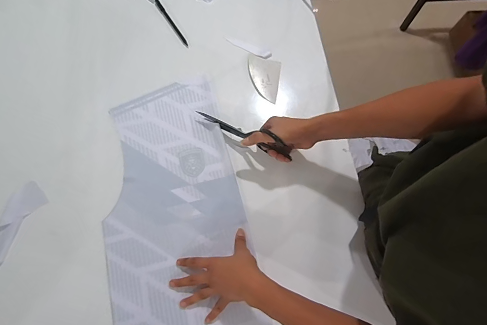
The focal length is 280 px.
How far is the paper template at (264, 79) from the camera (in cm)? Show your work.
Opposite edges: (270, 59), (270, 103)
Real size: about 10.4 cm
Size in pixels = 103 - 59 = 44 px
Distance from the camera = focal length * real size / size in pixels = 280 * 10.4 / 44 = 66.2 cm
